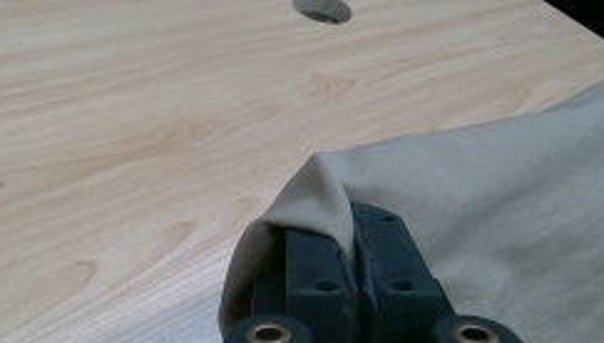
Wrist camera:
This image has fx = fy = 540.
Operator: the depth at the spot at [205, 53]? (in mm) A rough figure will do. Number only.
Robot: 366
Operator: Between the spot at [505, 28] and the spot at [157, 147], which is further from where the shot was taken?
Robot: spot at [505, 28]
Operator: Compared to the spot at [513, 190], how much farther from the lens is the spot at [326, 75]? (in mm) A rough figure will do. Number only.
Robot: 215
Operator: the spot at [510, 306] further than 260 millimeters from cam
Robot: no
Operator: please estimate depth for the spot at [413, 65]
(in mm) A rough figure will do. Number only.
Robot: 416
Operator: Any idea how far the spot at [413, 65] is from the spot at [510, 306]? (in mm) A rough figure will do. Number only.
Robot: 286
